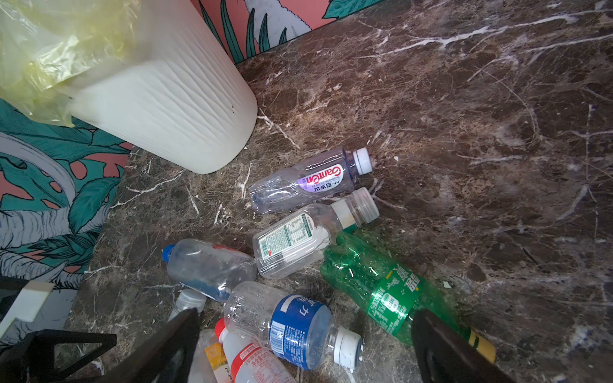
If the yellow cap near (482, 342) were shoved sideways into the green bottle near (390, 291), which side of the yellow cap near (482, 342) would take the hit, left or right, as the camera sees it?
left

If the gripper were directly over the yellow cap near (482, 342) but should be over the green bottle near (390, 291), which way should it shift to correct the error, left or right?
left

